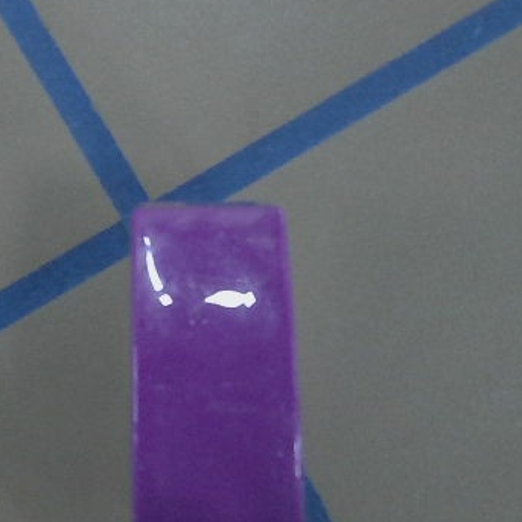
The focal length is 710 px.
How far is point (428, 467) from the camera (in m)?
0.191
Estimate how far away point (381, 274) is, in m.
0.197
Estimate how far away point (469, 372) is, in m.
0.193
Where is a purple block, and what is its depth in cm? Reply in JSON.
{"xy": [216, 408], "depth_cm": 13.7}
